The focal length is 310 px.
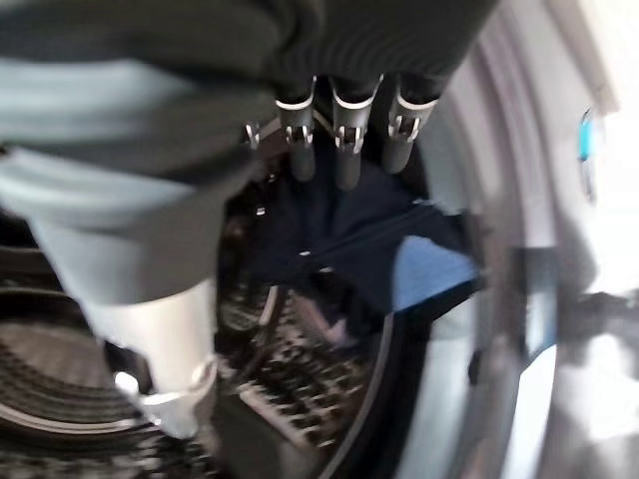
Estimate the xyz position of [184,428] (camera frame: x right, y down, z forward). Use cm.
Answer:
(-4.1, 6.0, 10.8)

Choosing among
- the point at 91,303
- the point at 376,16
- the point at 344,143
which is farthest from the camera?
the point at 344,143

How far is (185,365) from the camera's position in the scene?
9.2cm

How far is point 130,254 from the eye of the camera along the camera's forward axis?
83 mm

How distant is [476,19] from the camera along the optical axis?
2.63 inches

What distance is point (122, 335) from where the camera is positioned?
0.09 m

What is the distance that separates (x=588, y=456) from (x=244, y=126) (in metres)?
0.15

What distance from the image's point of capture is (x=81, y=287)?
0.284 ft

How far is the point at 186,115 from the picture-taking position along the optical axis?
0.218ft

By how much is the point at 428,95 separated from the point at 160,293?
112mm

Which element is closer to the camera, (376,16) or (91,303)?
(376,16)

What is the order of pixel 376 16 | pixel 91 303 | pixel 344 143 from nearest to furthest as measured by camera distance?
pixel 376 16
pixel 91 303
pixel 344 143

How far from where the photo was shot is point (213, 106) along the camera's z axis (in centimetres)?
6.9

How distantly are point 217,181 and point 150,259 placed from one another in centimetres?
2.8

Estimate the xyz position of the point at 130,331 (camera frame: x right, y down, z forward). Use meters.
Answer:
(-0.047, 0.021, 0.085)

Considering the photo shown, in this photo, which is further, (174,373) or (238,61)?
(174,373)

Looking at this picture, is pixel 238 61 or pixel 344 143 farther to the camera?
pixel 344 143

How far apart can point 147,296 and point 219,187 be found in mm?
37

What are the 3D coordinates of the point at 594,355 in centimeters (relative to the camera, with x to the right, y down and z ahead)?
(10.3, 3.6, 11.1)

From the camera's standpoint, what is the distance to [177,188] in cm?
7.5

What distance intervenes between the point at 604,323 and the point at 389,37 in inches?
4.78

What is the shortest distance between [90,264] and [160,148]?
38mm

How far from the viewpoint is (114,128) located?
0.06 meters
